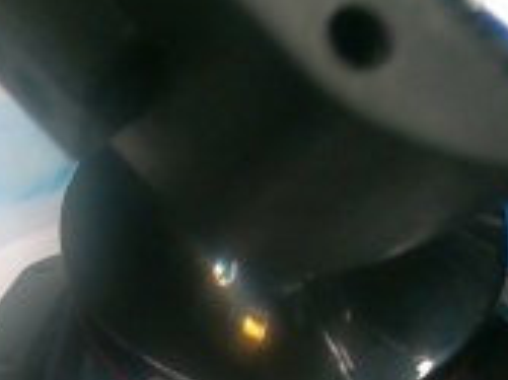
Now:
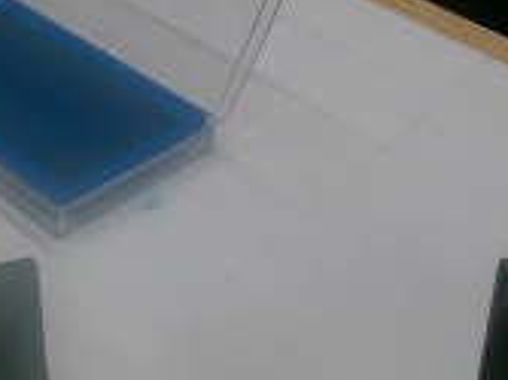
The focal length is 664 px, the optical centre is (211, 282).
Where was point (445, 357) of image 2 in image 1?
out of view
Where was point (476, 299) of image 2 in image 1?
out of view
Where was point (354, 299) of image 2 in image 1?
out of view
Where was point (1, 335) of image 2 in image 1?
on the gripper
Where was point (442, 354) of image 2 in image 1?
out of view
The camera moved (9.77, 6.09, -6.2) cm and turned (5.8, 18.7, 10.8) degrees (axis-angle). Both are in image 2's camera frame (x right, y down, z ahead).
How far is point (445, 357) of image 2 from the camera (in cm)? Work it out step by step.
Same point in image 1: out of view, so can't triangulate
Depth ~ 22.4 cm
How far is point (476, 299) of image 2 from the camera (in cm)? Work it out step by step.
Same point in image 1: out of view, so can't triangulate
Depth ~ 24.7 cm
